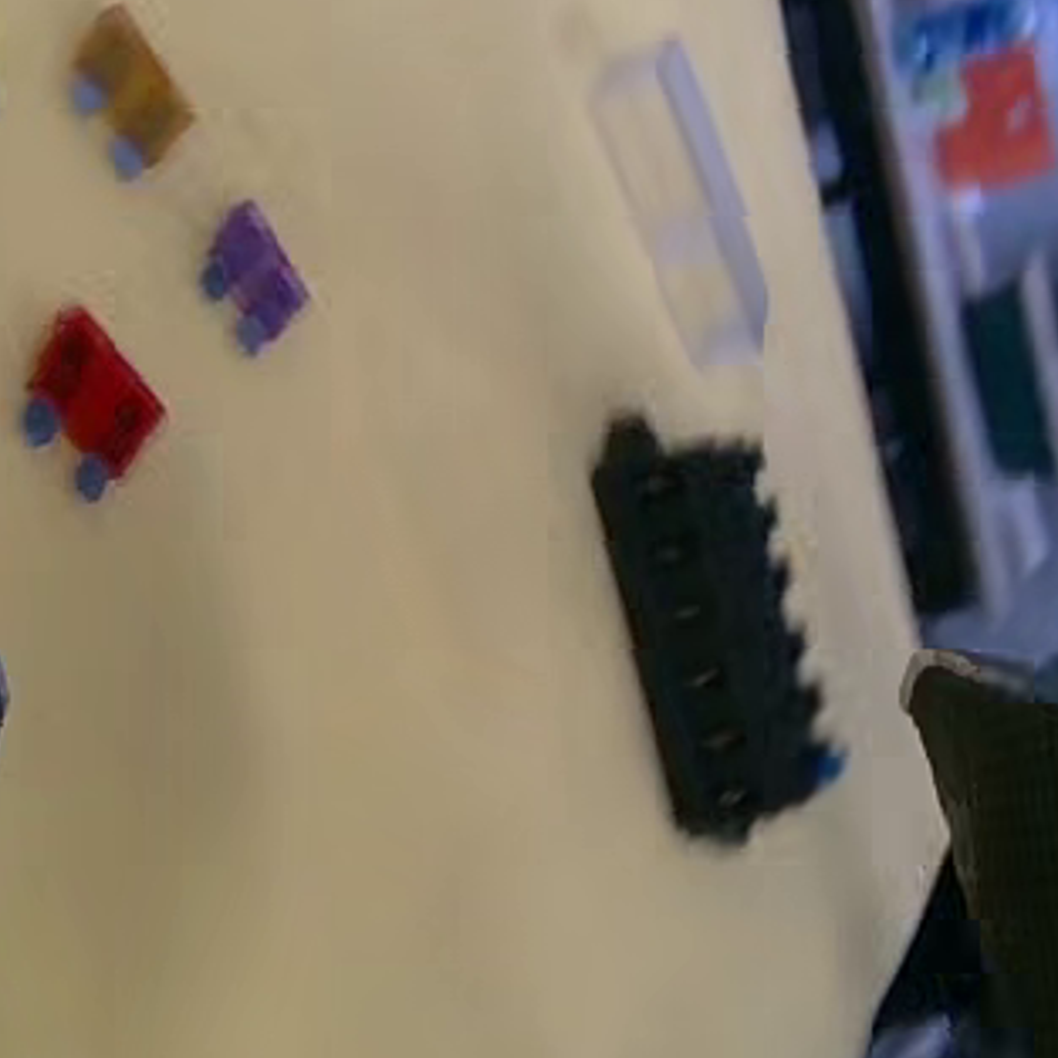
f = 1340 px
Along the camera's viewing axis, the red fuse is 6 inches out.
